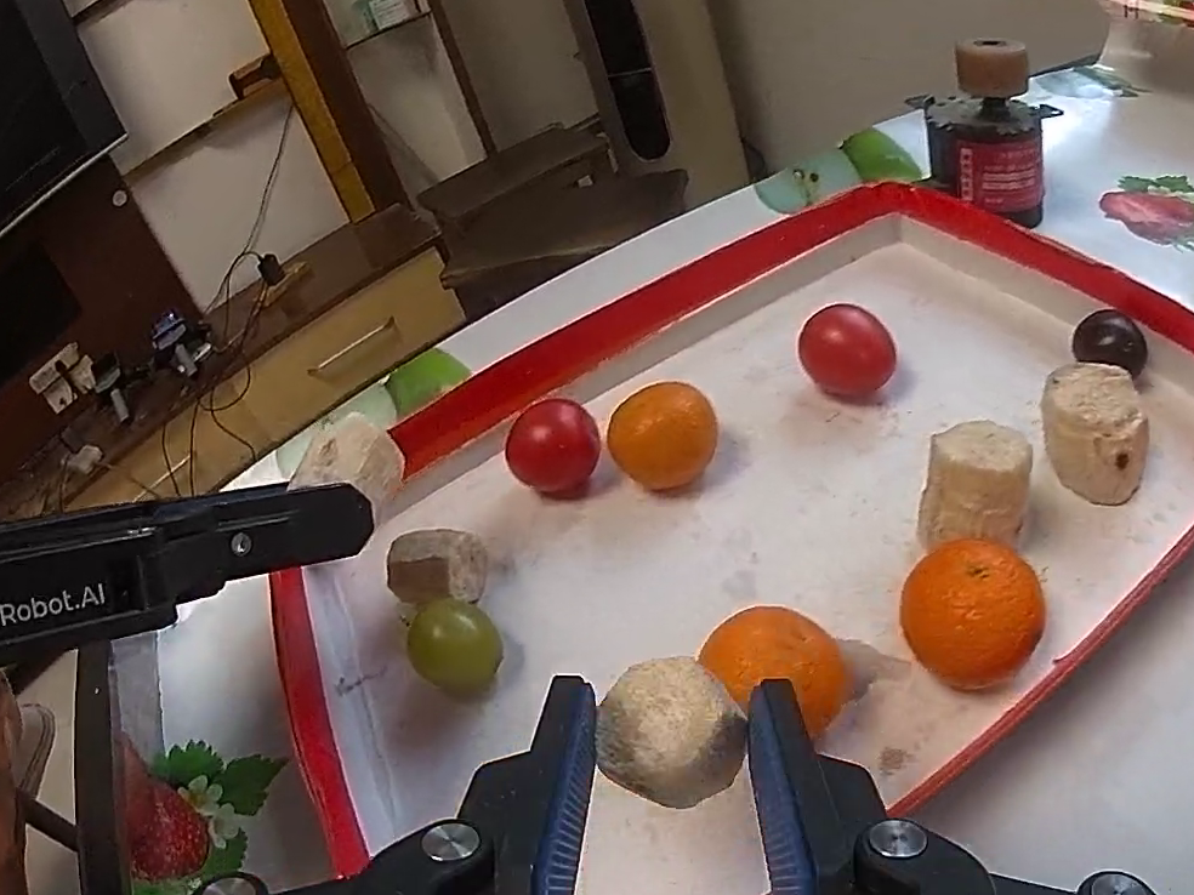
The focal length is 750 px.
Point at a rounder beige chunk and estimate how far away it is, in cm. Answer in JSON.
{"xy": [670, 736], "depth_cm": 11.8}
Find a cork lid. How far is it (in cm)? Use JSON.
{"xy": [994, 69], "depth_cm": 25.9}
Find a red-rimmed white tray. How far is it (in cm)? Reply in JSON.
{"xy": [805, 507], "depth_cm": 22.7}
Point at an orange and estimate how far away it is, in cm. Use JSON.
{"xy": [973, 600], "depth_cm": 15.8}
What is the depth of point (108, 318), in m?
1.53
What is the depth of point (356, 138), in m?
1.67
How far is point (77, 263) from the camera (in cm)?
140.9
